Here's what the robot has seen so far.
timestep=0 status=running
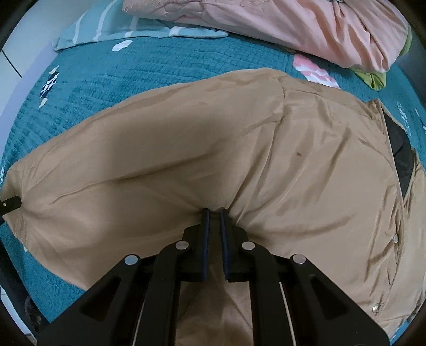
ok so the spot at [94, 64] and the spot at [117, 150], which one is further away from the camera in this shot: The spot at [94, 64]
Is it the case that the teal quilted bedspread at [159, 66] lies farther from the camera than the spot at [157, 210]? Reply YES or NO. YES
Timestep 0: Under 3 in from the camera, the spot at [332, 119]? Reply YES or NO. NO
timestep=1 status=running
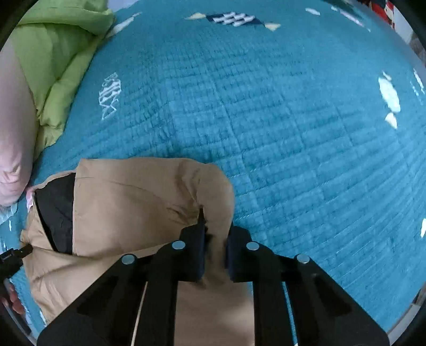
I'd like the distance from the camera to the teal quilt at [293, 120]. Roughly 5.7 in
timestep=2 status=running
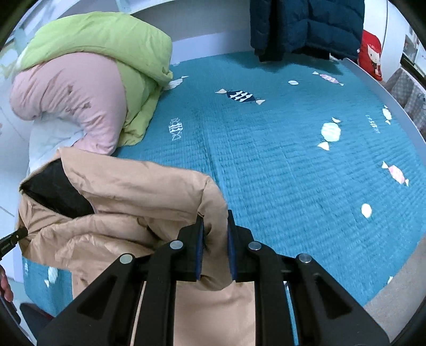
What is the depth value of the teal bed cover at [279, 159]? Roughly 14.7 in
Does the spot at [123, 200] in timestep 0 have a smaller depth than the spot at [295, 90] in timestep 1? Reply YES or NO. YES
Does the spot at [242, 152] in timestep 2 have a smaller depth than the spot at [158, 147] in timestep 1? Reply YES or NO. NO
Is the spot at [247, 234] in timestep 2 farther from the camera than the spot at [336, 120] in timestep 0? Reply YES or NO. NO
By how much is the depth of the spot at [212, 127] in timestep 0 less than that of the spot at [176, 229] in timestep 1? 0.8 in
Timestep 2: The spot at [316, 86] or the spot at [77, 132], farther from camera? The spot at [316, 86]
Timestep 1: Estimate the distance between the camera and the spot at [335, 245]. Roughly 4.5 in
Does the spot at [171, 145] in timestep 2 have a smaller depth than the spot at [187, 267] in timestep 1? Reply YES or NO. NO
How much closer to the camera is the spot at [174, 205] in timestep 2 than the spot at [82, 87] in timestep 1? 3.6 in
